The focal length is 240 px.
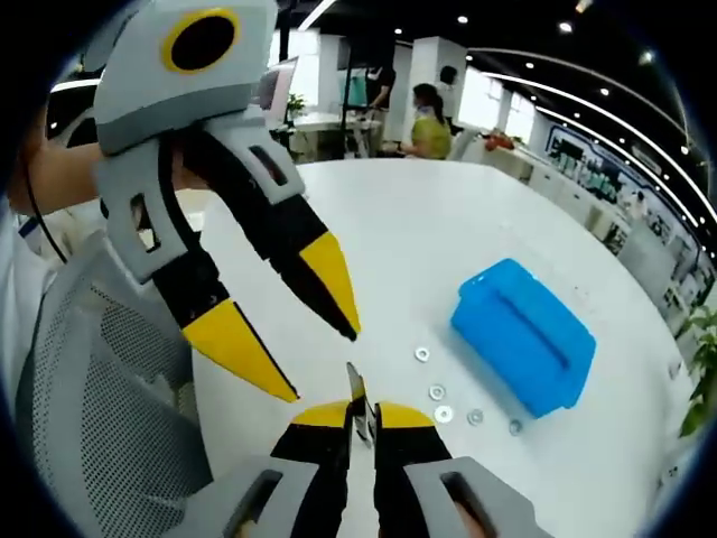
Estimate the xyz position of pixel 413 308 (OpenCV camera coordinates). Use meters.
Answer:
(0.058, 0.024, 0.257)

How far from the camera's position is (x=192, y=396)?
0.552 feet

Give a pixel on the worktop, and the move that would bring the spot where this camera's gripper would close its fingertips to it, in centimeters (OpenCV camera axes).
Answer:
(471,248), offset (17.6, -12.5, 23.0)

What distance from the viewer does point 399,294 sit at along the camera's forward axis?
0.272 metres

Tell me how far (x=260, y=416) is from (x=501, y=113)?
634.3 centimetres

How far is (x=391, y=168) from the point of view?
24.69 inches

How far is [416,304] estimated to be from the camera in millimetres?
263

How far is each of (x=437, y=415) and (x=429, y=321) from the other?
0.338ft

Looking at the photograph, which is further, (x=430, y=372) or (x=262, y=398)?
(x=430, y=372)

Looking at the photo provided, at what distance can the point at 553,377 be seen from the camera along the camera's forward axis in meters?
0.193

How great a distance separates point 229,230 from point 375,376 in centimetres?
33.0

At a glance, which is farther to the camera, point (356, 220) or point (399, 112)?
point (399, 112)

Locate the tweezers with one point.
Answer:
(355, 388)

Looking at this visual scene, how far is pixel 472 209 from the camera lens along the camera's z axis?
18.75 inches

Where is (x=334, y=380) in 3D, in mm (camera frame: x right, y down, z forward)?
(-23, 81, 193)

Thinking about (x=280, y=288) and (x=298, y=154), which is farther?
(x=298, y=154)

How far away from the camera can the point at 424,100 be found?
1194 mm

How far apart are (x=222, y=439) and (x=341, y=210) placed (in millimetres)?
385

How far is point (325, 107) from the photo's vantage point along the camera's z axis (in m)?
3.324
